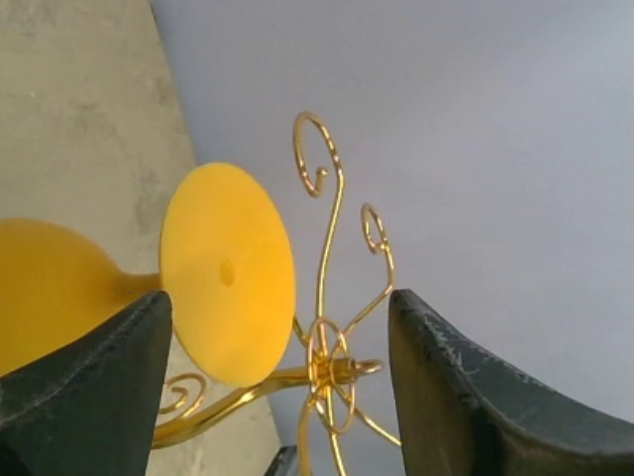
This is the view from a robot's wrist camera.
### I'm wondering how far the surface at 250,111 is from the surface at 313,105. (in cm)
Straight-line distance, the surface at 313,105 to the surface at 250,111: 9.6 centimeters.

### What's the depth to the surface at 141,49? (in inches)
The camera sees the surface at 141,49 at a depth of 31.4 inches.

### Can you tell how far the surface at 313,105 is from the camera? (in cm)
From the viewpoint of this photo, the surface at 313,105 is 85.2 centimeters away.

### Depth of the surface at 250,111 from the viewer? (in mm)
From the lens, the surface at 250,111 is about 881 millimeters away.

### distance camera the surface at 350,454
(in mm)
From the lens, the surface at 350,454 is about 980 millimeters away.

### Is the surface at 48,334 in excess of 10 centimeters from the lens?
yes

